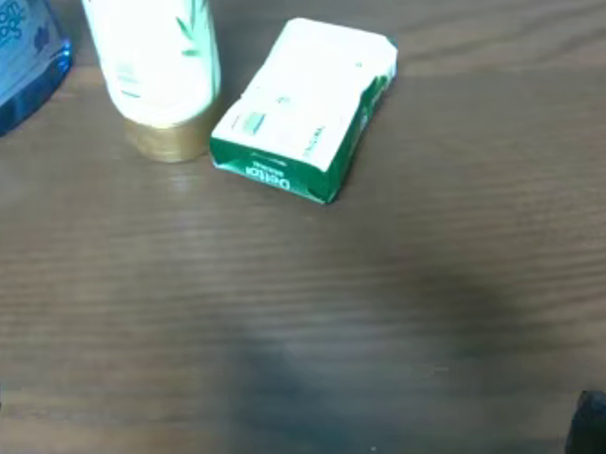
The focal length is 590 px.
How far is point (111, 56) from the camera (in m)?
0.23
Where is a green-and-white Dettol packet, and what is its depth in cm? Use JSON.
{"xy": [284, 140], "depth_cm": 23.8}
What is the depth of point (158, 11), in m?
0.21
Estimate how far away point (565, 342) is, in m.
0.21
